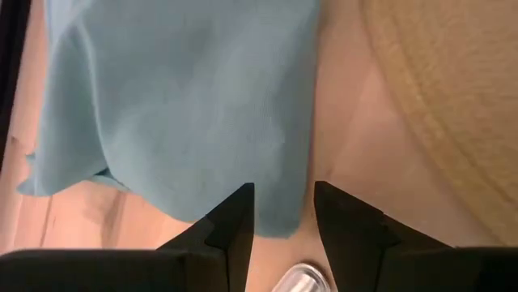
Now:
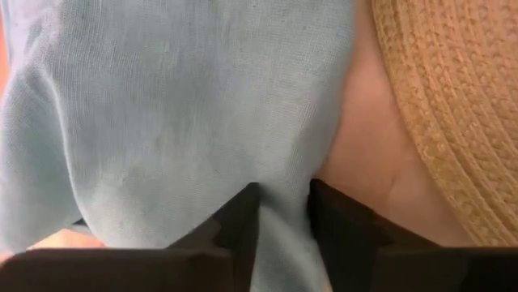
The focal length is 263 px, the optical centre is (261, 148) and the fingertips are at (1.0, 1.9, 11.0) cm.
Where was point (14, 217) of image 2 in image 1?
[49, 162]
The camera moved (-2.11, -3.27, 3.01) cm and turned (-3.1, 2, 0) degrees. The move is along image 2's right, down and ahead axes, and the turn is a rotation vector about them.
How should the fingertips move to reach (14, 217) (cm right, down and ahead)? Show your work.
In image 1: (49, 162)
Lens distortion: small
Corrected for the turn = (49, 162) rotated by (3.1, -2, 0) degrees = (34, 148)
Disparity in y = 148 - 217 = -69 px
Pixels from centre = 148 - 148 = 0 px
Depth = (focal length × move down - pixels from centre × move ahead) / disparity = (263 × (-3.27) - 0 × 3.01) / (-69) = (-860.01 - 0) / (-69) = -860.01 / (-69) = 12.5 cm
Right of the camera ≈ -11.9 cm
Down from the camera ≈ 3.3 cm
Offset = (right, down, depth) - fingertips = (-11.9, 3.3, 12.5) - (1.0, 1.9, 11.0) = (-12.9, 1.4, 1.5) cm
Would closing now pinch that exact spot? no
